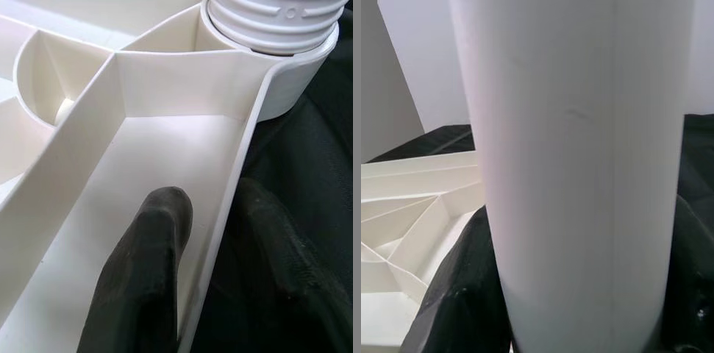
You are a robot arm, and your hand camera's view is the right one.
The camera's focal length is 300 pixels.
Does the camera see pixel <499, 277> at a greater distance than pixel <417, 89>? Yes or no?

no

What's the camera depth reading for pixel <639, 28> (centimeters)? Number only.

5.1

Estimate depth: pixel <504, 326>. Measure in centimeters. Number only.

6.3

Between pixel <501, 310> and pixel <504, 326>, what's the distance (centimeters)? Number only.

0.4

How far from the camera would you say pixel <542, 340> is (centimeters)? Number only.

5.9

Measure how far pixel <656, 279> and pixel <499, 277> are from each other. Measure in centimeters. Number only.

3.2

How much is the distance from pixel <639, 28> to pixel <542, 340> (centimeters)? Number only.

6.2

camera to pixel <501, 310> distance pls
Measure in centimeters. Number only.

6.2

